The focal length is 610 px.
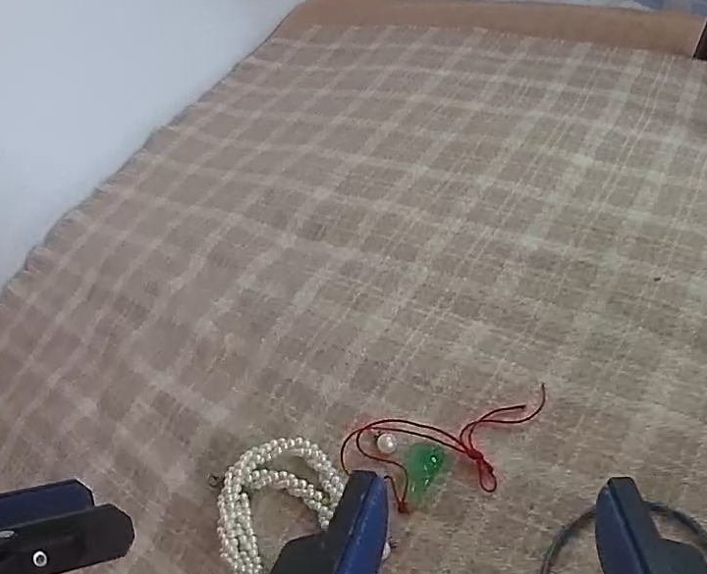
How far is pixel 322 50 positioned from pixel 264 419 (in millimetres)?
404

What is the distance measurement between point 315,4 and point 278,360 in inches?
18.89

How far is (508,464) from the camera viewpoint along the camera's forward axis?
233 millimetres

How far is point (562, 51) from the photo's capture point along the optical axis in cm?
44.6

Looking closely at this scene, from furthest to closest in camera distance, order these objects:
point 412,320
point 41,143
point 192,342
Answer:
1. point 41,143
2. point 192,342
3. point 412,320

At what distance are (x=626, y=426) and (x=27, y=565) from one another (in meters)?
0.229

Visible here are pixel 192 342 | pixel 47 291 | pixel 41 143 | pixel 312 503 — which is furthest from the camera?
pixel 41 143

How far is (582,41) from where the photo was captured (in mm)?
449

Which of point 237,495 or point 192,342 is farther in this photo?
point 192,342

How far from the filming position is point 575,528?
204mm

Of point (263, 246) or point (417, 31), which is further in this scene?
point (417, 31)

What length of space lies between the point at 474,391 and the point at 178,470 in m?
0.151

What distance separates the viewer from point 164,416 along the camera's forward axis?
310 mm

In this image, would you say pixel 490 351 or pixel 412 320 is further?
pixel 412 320

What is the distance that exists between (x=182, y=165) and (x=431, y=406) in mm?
324

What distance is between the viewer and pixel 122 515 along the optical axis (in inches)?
7.53

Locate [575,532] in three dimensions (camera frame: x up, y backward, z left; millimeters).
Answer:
(-93, -203, -81)

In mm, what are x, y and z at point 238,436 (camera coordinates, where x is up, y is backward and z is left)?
(-71, -287, 58)

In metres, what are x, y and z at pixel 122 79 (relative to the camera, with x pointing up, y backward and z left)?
(0.190, -0.510, 0.221)

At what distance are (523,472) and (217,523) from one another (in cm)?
14.0

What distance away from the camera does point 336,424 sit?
273 millimetres

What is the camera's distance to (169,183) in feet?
1.545

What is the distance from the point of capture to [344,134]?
17.35 inches
